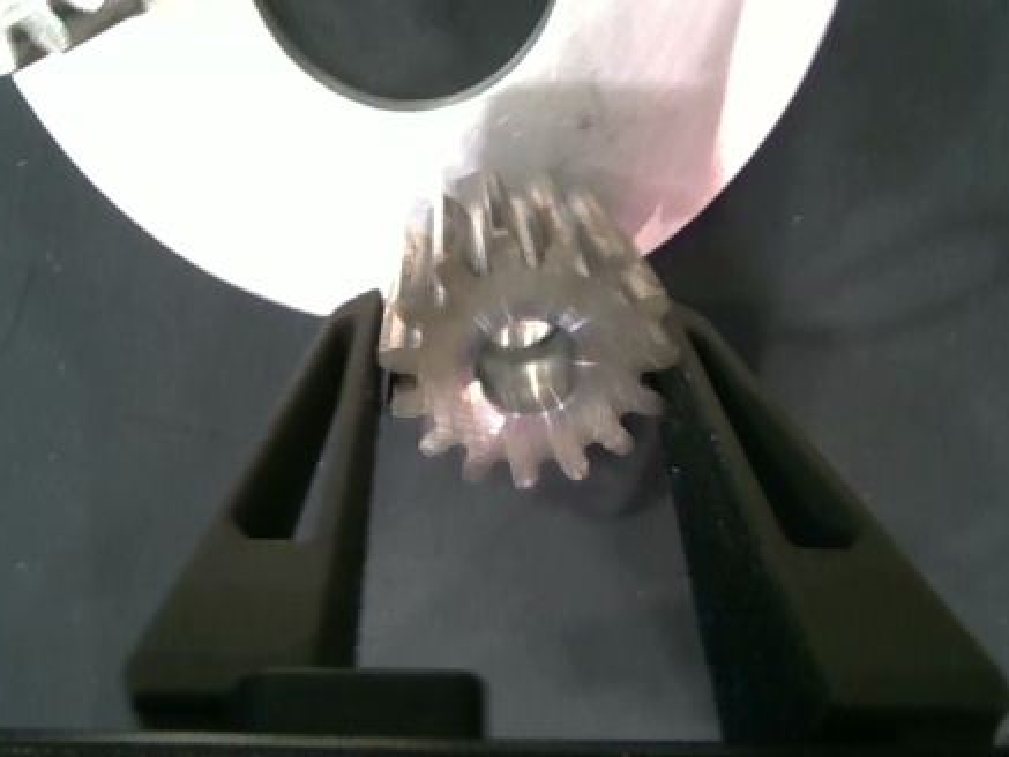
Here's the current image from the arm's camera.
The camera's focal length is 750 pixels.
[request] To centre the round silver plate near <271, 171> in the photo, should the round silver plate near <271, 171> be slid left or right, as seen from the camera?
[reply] Right.
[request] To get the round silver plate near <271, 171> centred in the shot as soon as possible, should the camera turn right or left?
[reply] Left.
